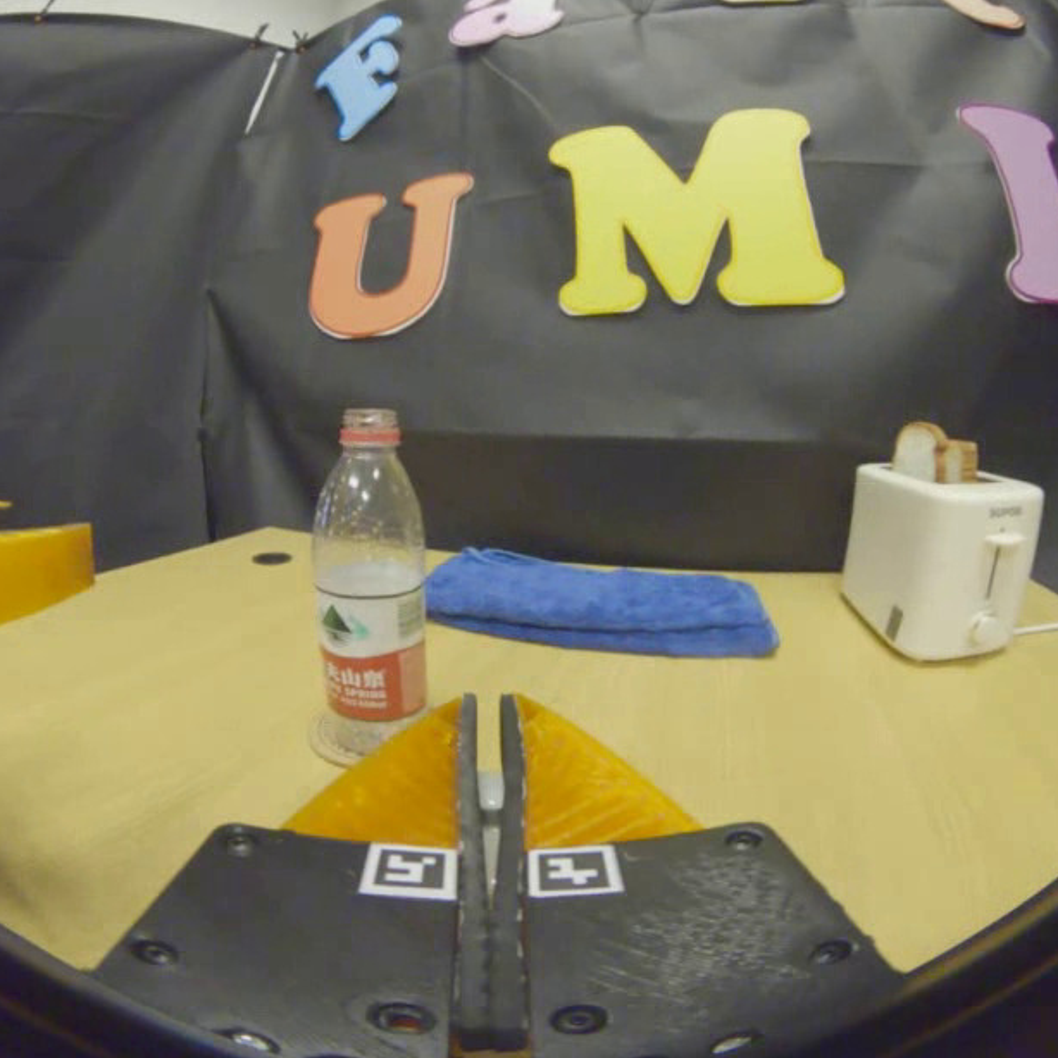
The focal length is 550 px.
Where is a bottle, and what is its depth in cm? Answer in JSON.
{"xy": [371, 567], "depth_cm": 27.1}
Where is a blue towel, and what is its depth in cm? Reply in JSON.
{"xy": [500, 593], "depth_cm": 53.0}
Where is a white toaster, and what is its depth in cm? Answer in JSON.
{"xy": [938, 564], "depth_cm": 31.7}
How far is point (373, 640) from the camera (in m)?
0.272
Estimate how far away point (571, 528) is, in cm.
69.7
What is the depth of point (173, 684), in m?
0.342
